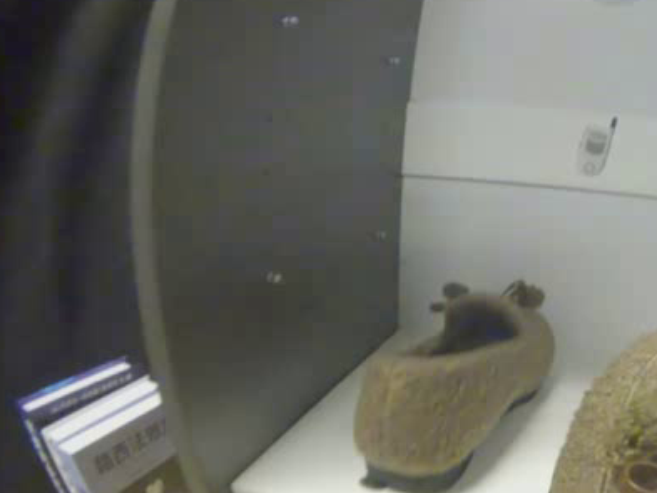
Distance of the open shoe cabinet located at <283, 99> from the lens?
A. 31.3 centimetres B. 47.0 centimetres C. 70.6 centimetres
A
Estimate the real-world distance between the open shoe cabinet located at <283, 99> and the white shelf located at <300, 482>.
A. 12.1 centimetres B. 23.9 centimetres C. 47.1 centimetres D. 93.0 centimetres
B
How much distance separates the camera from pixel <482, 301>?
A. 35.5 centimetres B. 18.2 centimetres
A
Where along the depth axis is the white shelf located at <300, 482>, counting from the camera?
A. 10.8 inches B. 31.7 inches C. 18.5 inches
A
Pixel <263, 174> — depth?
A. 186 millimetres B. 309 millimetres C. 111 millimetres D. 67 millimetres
B
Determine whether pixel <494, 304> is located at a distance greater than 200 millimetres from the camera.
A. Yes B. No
A
